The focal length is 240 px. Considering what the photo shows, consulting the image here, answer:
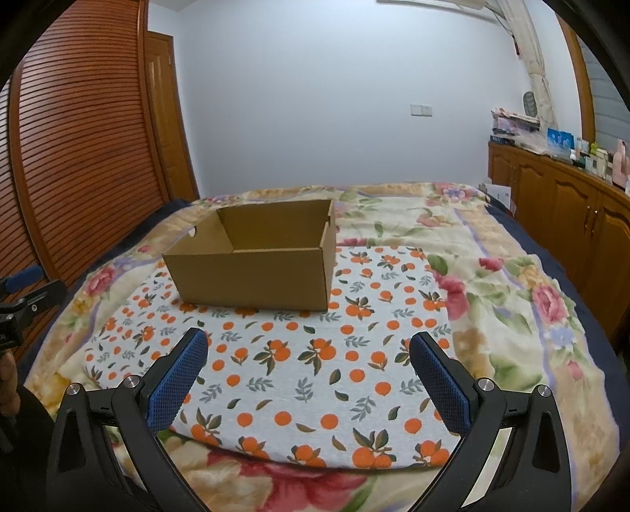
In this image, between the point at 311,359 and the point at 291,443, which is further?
the point at 311,359

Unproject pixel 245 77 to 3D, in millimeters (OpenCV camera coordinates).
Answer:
(-501, -1469, 1482)

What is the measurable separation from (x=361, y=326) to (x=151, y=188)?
1093 millimetres

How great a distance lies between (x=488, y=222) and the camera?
2.241 feet

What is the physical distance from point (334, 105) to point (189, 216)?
132.9 cm

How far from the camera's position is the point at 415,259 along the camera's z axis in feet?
1.659

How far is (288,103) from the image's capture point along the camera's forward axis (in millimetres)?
1577

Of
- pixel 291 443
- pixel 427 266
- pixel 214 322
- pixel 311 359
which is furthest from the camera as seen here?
pixel 427 266

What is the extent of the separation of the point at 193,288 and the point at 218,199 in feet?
2.826

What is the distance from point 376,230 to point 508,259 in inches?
15.89

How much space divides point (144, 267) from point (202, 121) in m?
1.715

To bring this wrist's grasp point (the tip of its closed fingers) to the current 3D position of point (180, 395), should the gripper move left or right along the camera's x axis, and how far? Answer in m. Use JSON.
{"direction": "left", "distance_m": 0.052}

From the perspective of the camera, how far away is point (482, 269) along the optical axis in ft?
1.511

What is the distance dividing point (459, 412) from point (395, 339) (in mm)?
298

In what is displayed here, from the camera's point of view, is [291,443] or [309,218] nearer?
[291,443]

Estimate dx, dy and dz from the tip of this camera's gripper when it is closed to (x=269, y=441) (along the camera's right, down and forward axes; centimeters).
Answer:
(-4.7, 17.5, 9.6)

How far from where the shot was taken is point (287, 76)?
4.778 feet

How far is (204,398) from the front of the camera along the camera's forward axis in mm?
278

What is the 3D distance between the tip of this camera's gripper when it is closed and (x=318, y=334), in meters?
0.253

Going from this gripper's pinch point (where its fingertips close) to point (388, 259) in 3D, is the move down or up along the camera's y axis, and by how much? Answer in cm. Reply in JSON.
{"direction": "up", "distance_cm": 4.0}

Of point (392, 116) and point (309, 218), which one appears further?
point (392, 116)

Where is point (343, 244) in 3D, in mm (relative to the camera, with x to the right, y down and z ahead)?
(96, -46, 653)

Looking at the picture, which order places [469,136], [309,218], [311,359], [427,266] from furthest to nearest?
[469,136], [309,218], [427,266], [311,359]

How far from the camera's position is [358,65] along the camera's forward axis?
4.366 ft

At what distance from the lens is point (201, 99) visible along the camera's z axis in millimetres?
1607

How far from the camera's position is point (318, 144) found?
172.1 centimetres

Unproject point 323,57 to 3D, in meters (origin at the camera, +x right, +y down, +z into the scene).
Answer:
(0.113, -1.519, 1.331)
